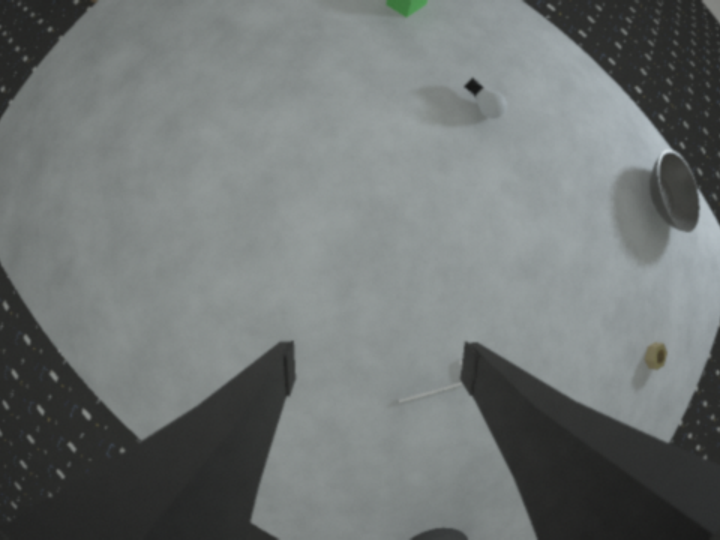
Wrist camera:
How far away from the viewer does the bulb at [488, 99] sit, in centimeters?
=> 30.6
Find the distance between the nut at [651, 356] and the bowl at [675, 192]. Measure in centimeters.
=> 24.5
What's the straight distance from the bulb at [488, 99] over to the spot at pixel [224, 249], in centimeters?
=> 30.1
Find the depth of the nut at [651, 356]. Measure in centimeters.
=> 32.1
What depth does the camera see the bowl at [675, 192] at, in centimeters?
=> 34.6
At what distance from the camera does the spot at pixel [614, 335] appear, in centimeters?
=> 33.0
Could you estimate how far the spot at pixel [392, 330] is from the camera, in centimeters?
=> 31.0
